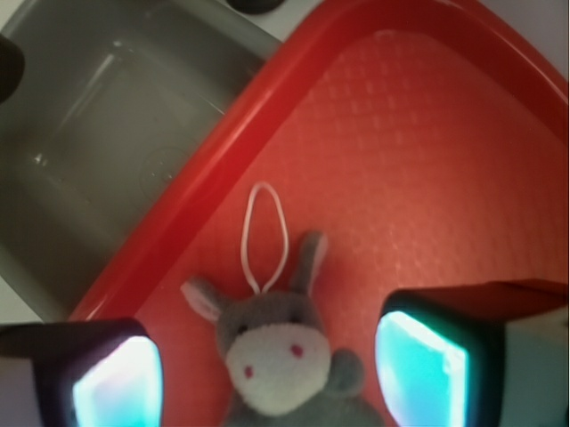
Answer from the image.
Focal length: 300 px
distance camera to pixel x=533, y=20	4.5in
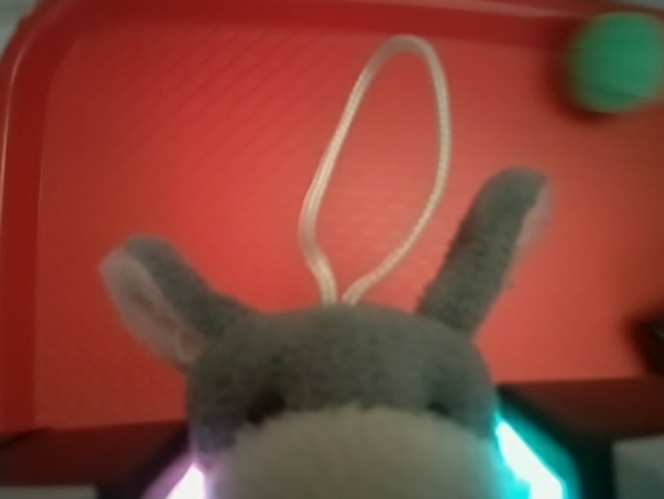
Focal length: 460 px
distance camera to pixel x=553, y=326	7.8in
